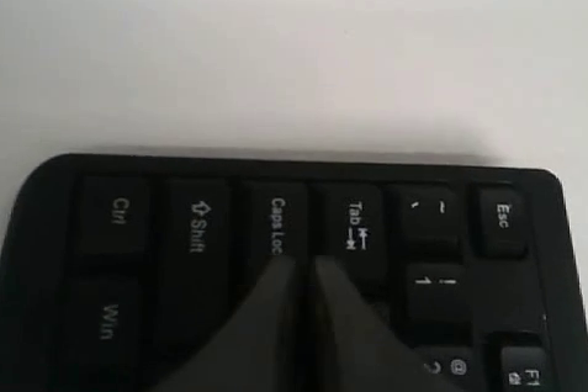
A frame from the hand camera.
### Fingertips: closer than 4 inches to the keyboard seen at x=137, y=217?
Yes

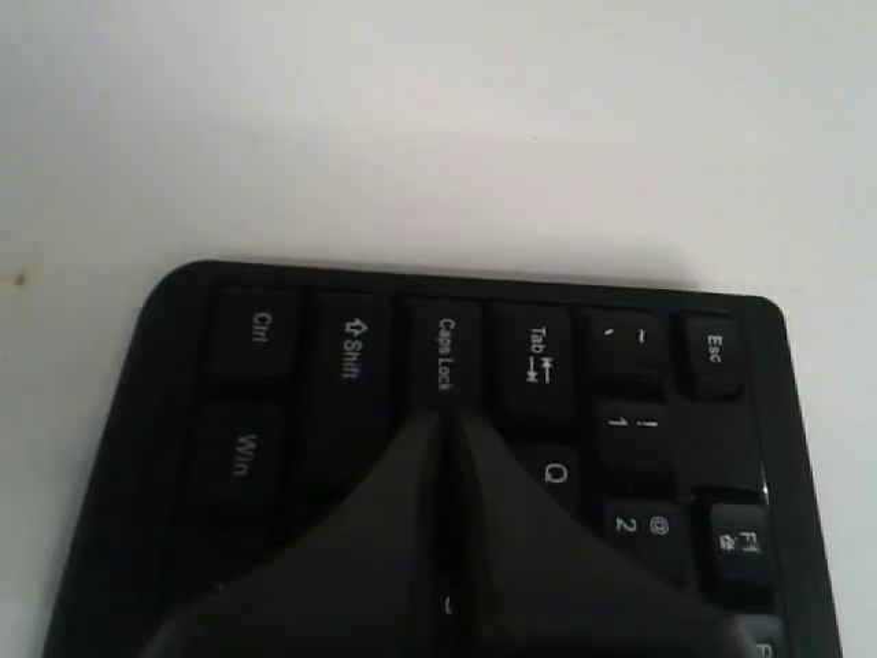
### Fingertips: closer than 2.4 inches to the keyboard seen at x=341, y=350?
Yes

